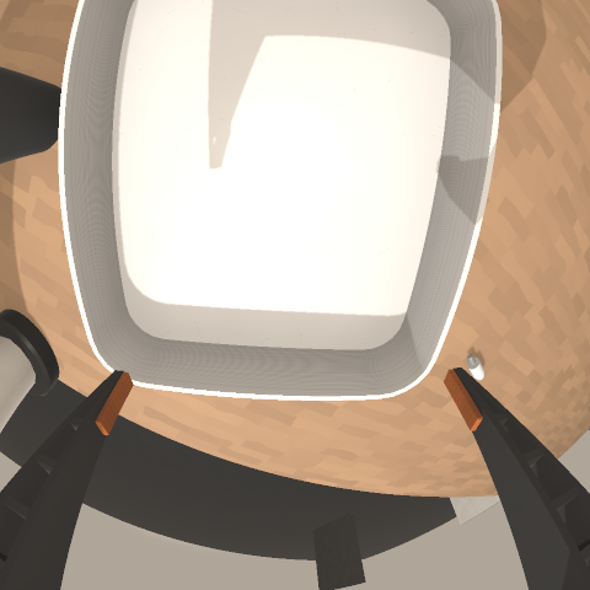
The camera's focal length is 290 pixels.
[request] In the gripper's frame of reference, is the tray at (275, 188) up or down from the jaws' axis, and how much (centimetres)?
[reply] Up by 4.8 centimeters.
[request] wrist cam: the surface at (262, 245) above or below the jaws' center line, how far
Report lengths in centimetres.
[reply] Up by 1.6 centimeters.
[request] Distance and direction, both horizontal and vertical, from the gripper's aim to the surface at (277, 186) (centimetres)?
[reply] Left by 0.5 centimeters / up by 4.9 centimeters.
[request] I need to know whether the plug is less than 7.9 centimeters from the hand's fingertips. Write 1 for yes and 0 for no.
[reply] 0
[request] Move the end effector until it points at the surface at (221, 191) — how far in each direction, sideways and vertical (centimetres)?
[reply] Left by 3.5 centimeters / up by 4.8 centimeters.
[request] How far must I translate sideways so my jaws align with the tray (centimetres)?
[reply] Left by 0.6 centimeters.
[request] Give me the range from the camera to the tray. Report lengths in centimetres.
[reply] 14.5 centimeters.
